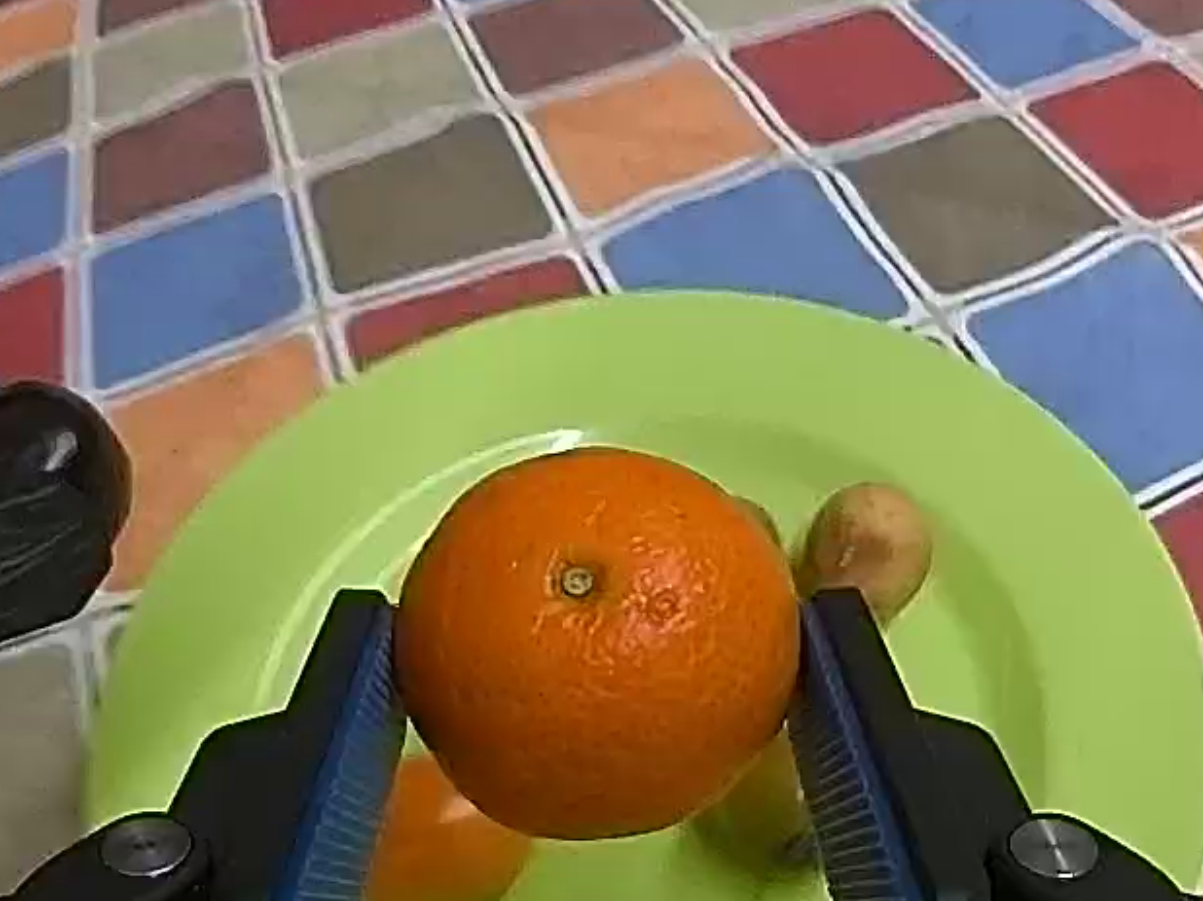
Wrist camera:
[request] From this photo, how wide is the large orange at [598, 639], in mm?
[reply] 39 millimetres.
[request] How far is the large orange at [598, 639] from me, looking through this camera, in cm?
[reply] 10 centimetres.
